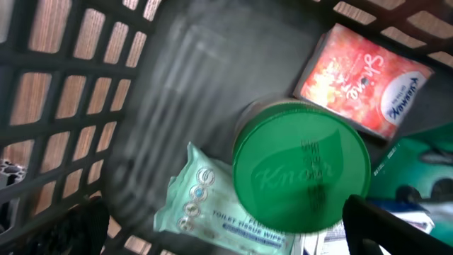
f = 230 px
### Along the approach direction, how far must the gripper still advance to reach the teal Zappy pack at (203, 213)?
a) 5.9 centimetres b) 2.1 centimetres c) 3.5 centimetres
a

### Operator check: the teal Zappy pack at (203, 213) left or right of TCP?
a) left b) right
a

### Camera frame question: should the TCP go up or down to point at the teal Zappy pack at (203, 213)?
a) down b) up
a

